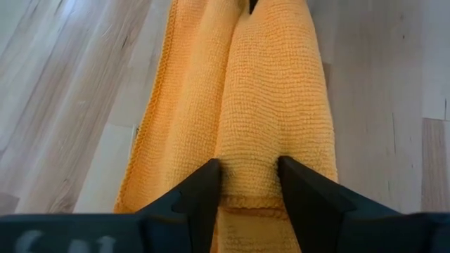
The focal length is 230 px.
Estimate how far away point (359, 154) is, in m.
0.11
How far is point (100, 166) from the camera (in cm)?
12.8
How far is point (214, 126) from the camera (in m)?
0.12
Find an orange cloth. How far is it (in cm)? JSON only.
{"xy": [178, 105], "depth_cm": 12.3}
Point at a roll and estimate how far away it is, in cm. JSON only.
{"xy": [250, 165], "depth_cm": 10.2}
